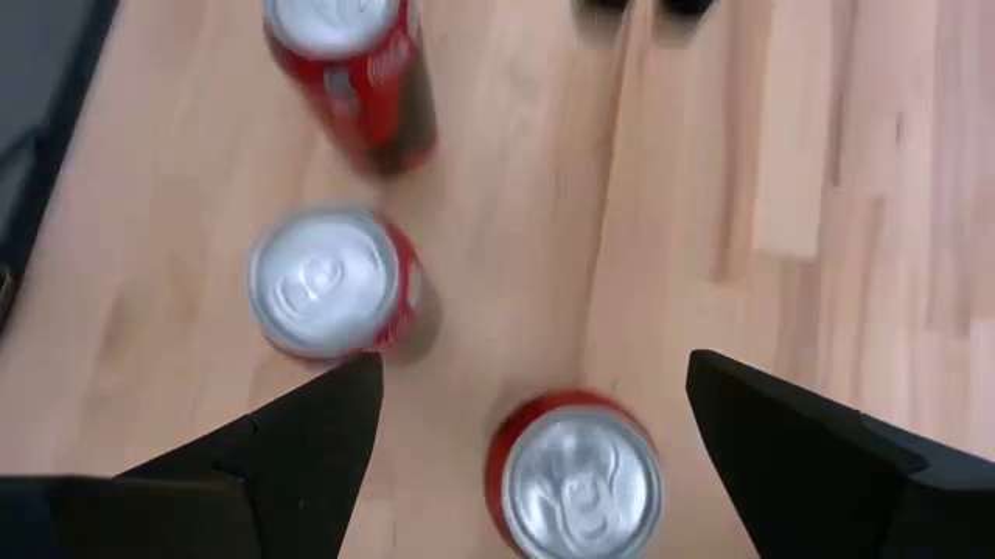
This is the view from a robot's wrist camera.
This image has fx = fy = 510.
1. Would a 10 centimetres slot accommodate the canned beverage near [333, 274] widthwise? Yes or no?
Yes.
